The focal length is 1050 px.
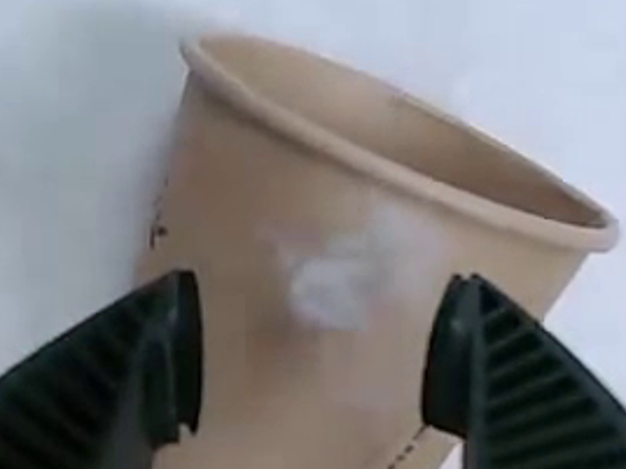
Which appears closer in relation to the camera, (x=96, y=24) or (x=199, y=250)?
(x=199, y=250)

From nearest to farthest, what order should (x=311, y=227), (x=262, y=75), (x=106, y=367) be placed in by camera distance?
(x=106, y=367), (x=311, y=227), (x=262, y=75)

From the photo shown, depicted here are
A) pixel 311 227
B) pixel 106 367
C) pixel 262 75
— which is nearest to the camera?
pixel 106 367

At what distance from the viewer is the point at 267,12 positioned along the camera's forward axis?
0.673 ft

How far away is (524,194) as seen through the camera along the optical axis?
0.607 ft

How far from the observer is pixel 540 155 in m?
0.209

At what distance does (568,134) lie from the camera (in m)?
0.208

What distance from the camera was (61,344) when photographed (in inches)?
4.68

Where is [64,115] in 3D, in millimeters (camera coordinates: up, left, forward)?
(24, 50, 210)

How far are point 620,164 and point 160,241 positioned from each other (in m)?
0.096

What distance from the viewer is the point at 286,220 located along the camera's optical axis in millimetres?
147

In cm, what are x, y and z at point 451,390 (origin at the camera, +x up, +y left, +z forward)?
(-1.8, -1.6, 12.5)

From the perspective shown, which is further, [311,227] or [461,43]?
[461,43]

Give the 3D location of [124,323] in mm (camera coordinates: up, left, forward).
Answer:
(-11, 23, 126)

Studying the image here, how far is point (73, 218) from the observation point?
0.701 ft

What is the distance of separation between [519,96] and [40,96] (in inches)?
3.75

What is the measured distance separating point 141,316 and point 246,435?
37 mm

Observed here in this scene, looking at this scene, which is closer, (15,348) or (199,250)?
(199,250)

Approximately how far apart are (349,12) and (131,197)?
0.057 meters

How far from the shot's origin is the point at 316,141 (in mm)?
141

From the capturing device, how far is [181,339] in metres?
0.128

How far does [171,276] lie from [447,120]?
76 millimetres

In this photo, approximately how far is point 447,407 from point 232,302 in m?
0.040
